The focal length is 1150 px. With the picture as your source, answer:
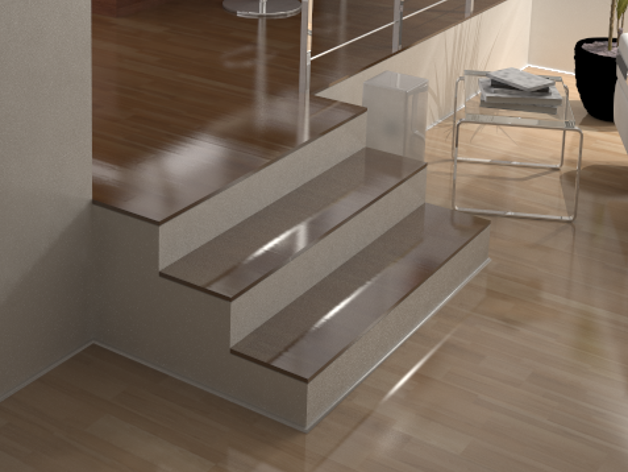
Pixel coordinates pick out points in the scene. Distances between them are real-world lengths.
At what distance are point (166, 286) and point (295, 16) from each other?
233 cm

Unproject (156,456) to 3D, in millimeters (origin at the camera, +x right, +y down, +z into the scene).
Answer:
(-403, 542, 3127)

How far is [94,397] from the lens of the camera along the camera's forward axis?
11.0ft

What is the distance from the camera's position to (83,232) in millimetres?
3419

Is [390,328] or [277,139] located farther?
[277,139]

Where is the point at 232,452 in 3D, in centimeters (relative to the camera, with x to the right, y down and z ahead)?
(-21, 54, 316)

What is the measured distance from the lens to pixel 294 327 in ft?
11.2

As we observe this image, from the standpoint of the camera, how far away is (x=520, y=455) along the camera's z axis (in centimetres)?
321

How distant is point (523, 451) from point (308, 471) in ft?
1.86

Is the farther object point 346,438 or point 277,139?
point 277,139

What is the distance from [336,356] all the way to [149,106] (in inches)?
51.6

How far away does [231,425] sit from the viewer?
10.7ft

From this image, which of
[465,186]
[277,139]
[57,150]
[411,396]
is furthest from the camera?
[465,186]

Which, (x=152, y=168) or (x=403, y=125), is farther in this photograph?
(x=403, y=125)

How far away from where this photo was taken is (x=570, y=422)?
3356 mm

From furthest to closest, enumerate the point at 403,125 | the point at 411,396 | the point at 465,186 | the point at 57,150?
the point at 465,186 > the point at 403,125 > the point at 411,396 > the point at 57,150

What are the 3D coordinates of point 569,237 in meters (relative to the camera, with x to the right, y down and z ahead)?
(0.93, 0.00, 4.39)

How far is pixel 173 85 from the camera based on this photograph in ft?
14.4

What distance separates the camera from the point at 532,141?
17.3ft

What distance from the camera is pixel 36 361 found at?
11.2 feet

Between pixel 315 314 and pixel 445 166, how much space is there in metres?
1.65

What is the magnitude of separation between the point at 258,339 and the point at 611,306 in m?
1.26

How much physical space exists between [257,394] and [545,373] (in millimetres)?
860
